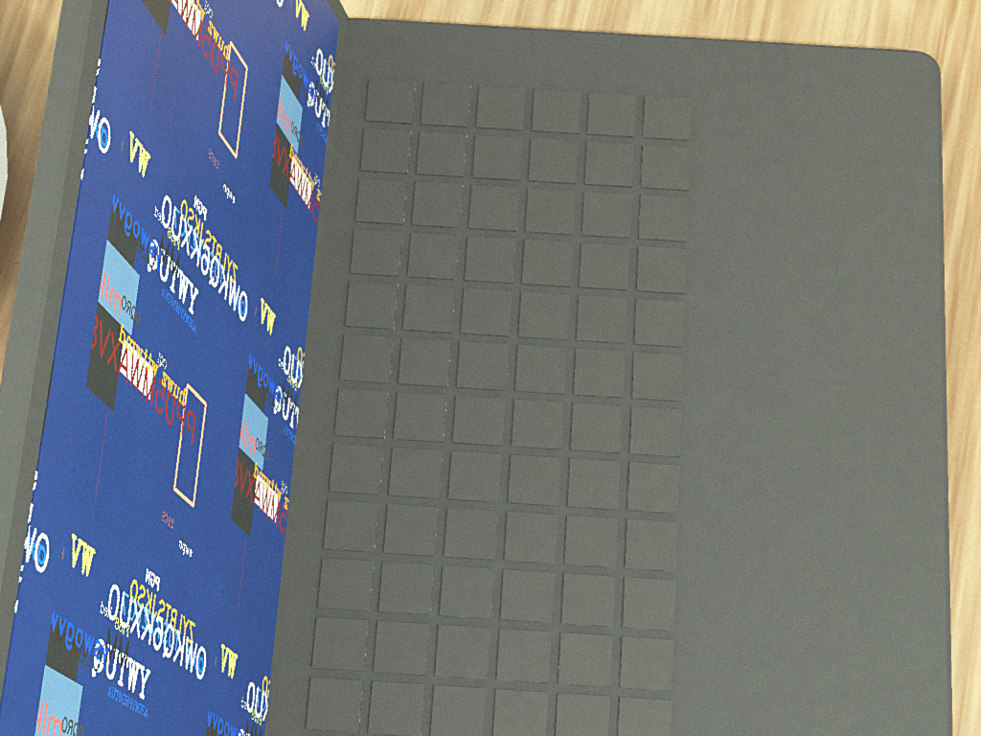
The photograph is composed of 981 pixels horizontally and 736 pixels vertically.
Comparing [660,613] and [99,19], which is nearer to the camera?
[99,19]

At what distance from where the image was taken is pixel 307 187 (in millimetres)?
661

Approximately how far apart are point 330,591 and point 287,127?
0.481ft

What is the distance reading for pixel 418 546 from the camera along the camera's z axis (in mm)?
640

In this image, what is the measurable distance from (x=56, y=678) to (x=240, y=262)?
6.56 inches

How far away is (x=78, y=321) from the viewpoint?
484 millimetres

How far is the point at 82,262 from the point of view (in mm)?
488

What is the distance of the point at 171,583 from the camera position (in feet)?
1.771

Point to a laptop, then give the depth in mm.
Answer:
[474, 383], 660 mm

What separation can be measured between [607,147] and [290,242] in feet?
0.391

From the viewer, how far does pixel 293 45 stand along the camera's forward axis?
2.131ft

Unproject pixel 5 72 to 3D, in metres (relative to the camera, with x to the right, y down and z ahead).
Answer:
(-0.171, -0.104, 0.715)

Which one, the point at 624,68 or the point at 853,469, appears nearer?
the point at 853,469

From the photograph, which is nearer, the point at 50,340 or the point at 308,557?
the point at 50,340

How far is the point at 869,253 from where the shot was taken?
678 mm

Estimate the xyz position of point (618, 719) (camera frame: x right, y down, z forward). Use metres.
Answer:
(0.039, 0.107, 0.621)

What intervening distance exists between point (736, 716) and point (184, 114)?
0.808 feet

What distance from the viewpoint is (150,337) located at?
0.528 metres
